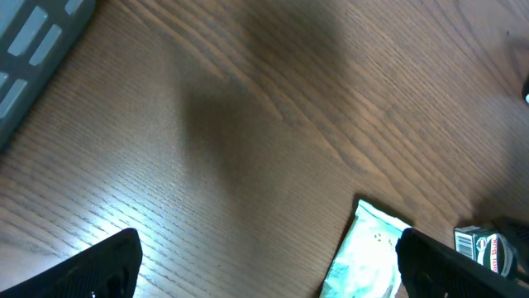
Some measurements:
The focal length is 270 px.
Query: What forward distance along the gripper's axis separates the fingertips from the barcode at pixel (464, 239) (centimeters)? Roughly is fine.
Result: 16 cm.
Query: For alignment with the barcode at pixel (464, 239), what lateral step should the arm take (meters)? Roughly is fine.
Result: 0.22 m to the right.
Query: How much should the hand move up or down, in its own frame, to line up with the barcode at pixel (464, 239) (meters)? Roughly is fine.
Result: 0.15 m down.
